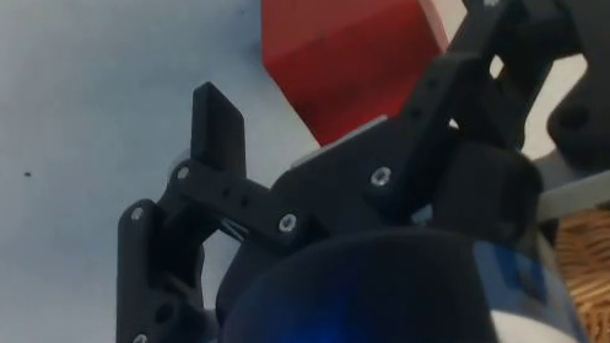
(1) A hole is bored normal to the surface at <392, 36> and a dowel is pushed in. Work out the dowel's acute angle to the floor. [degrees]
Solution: 85 deg.
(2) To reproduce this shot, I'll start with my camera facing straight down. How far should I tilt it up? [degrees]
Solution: 45 deg.
